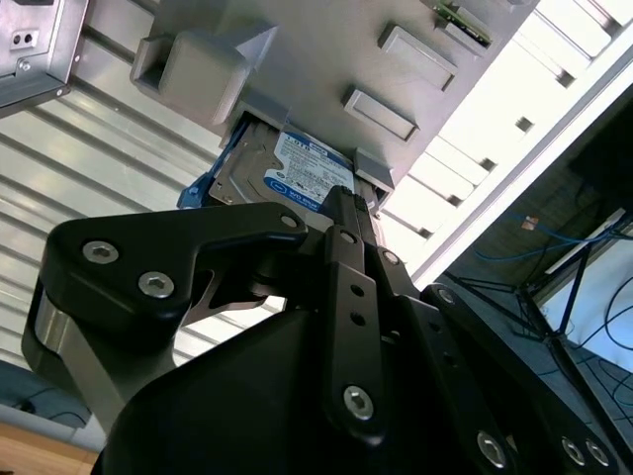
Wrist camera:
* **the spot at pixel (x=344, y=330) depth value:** 3 in.
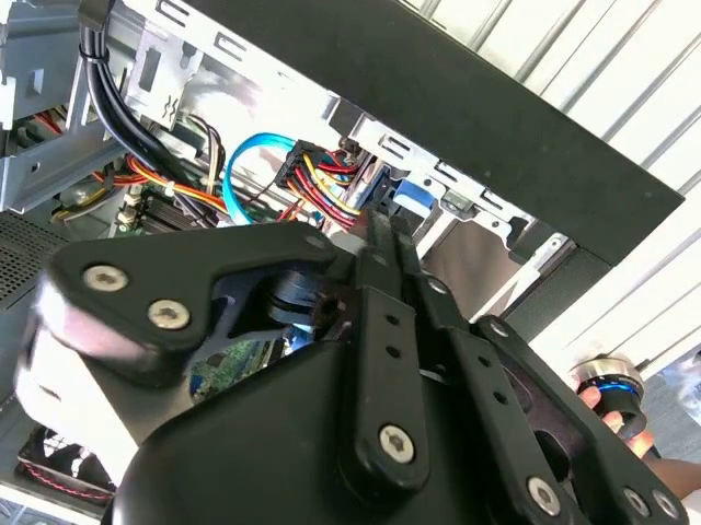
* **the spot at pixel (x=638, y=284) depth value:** 15 in.
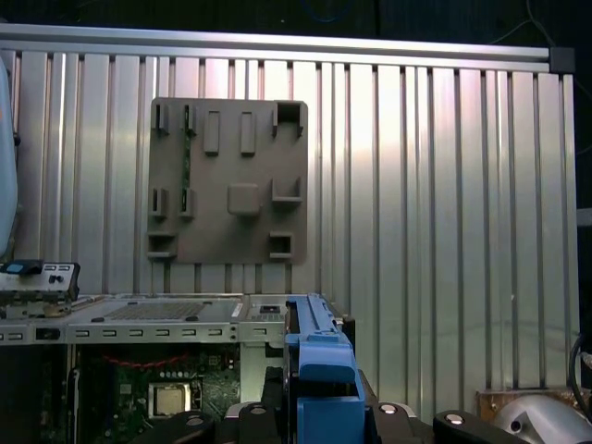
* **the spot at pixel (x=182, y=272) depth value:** 19 in.
